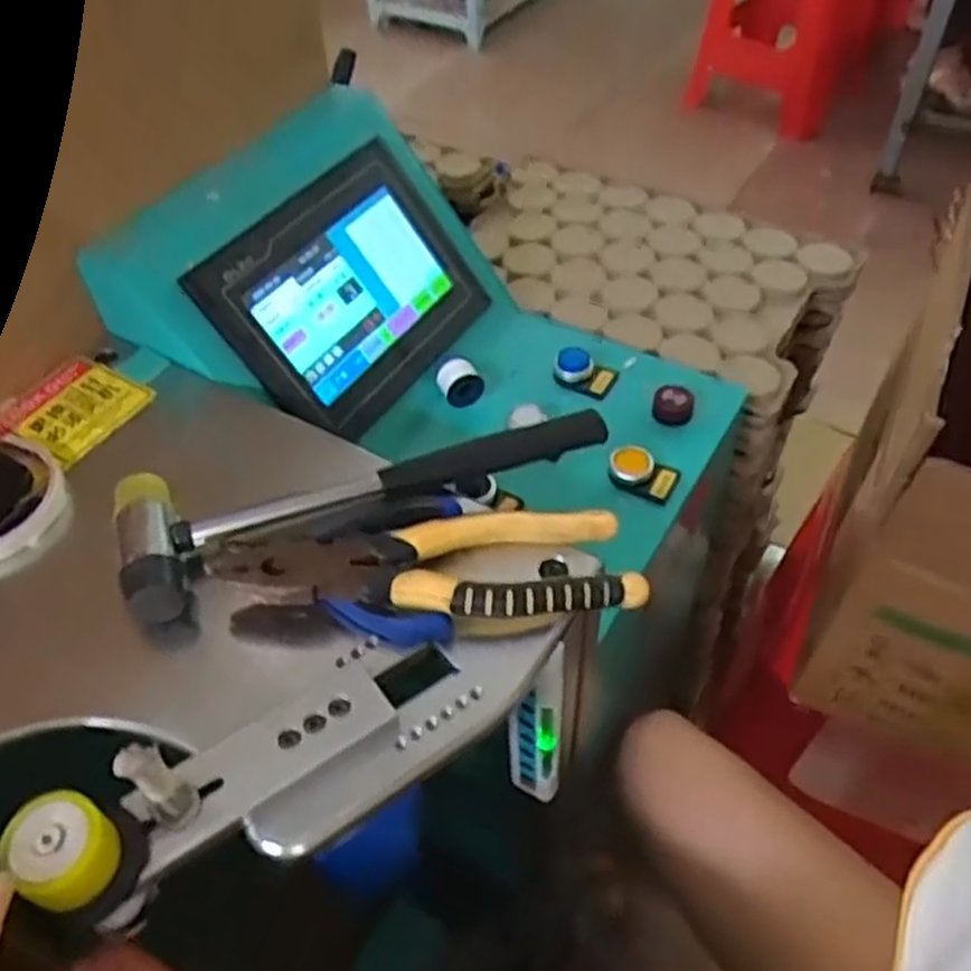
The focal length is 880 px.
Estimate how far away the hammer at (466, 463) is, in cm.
45.9
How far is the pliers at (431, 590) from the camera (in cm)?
42.2
